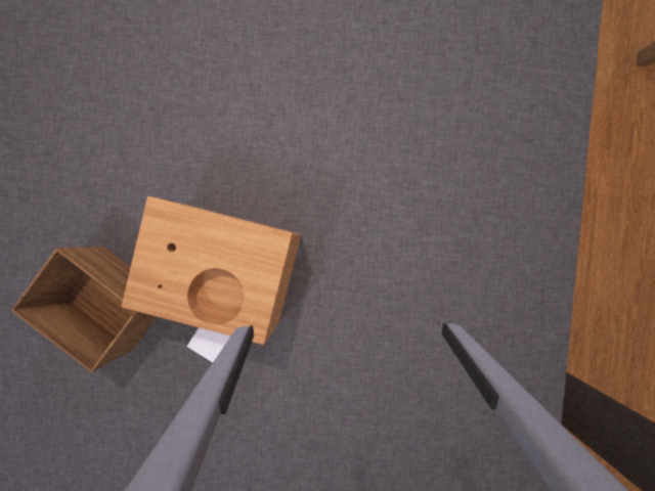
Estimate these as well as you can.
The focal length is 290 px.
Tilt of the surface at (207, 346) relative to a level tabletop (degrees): 0 degrees
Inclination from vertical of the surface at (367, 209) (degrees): 90 degrees
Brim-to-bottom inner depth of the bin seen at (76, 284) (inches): 2.1 inches
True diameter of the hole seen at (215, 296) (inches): 2.0 inches
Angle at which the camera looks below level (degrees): 88 degrees
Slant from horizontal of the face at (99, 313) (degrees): 0 degrees
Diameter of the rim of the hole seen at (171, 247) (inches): 0.3 inches
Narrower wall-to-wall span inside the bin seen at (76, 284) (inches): 2.9 inches
